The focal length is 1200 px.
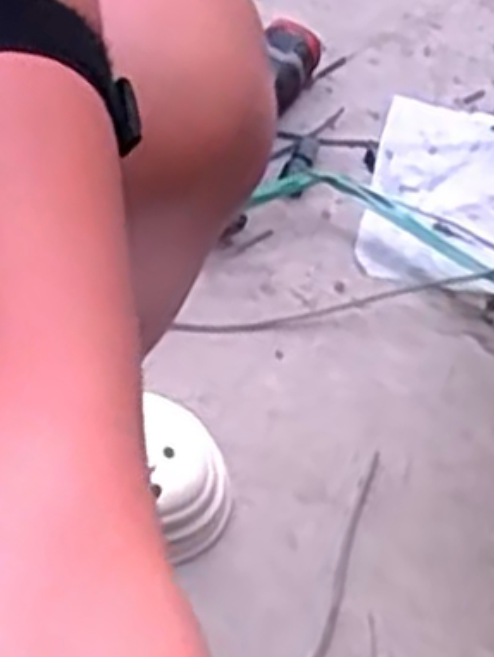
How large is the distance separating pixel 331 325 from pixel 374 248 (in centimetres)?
7.1

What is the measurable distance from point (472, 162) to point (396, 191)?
6.2 centimetres

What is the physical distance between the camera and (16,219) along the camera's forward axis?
0.25m

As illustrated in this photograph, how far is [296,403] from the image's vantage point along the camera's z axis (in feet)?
2.69

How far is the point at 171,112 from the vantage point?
362mm

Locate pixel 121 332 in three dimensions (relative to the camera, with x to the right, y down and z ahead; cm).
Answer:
(-2.6, 0.1, 24.9)

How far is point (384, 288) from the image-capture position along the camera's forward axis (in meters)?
0.86

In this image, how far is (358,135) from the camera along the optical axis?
0.93 meters

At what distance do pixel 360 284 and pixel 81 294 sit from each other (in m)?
0.63

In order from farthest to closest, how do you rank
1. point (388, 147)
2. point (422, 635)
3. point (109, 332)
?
point (388, 147) → point (422, 635) → point (109, 332)

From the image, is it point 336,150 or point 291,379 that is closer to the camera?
point 291,379

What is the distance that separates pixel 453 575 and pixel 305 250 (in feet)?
0.83

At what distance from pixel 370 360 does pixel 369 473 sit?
0.262ft

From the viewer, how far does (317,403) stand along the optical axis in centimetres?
81.9

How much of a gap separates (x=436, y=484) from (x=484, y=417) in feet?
0.19

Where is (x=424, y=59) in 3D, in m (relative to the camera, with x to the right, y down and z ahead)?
(0.145, -0.220, 0.963)

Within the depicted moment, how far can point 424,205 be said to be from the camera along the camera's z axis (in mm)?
900

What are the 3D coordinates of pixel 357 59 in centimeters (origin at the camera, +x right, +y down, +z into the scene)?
(9.0, -21.9, 95.8)

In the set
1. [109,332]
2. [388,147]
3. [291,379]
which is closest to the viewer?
[109,332]

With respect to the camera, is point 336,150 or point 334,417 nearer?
point 334,417

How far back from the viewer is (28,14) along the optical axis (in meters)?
0.28

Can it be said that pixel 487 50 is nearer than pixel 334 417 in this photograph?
No

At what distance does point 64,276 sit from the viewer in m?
0.25
